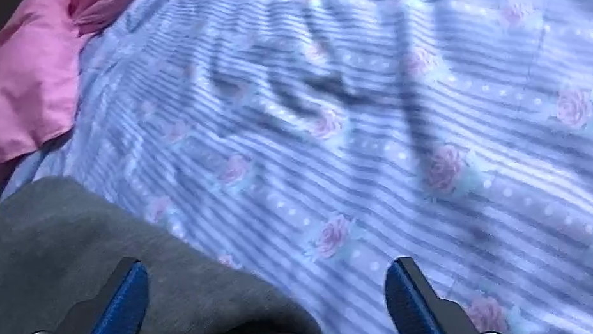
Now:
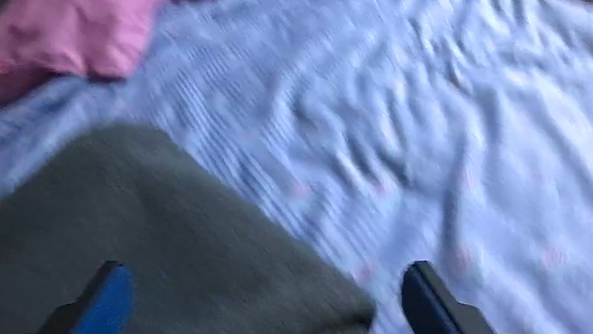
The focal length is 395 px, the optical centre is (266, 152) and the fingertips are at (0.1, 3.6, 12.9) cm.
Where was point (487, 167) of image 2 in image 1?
[441, 35]
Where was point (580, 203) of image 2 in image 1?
[581, 22]
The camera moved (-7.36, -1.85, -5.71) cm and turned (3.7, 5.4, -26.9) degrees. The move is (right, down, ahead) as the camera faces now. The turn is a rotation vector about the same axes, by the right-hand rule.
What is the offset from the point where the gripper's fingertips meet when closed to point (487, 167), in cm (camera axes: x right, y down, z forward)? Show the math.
In image 1: (441, 35)
Lens distortion: too large to triangulate
Depth: about 26.9 cm
Right of the camera: about 17.0 cm
Down from the camera: about 1.2 cm
From the fingertips = (right, down, depth) - fingertips = (17.0, 1.2, 26.9) - (0.1, 3.6, 12.9) = (16.9, -2.4, 14.0) cm
Would the fingertips close on that exact spot? no
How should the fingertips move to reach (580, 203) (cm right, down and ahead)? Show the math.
In image 1: (581, 22)
Lens distortion: too large to triangulate
Depth: about 22.1 cm
Right of the camera: about 23.2 cm
Down from the camera: about 3.8 cm
From the fingertips = (right, down, depth) - fingertips = (23.2, 3.8, 22.1) - (0.1, 3.6, 12.9) = (23.1, 0.2, 9.2) cm
Would the fingertips close on that exact spot? no
